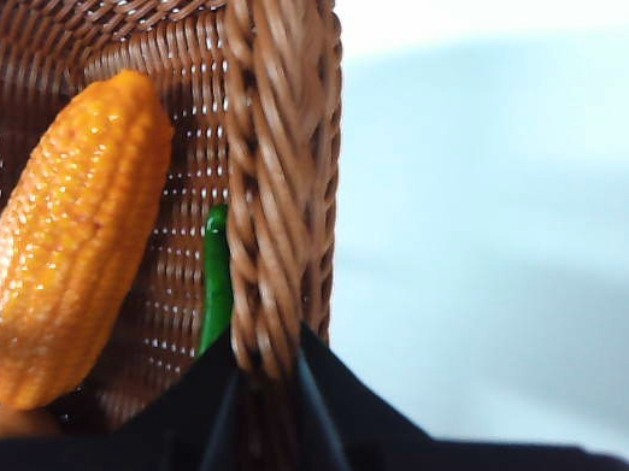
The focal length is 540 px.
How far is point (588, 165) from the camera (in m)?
0.278
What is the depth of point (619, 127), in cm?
27.6
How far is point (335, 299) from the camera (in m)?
0.330
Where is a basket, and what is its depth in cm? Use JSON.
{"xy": [229, 23], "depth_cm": 10.8}
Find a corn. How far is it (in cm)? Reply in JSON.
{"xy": [77, 219], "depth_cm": 18.1}
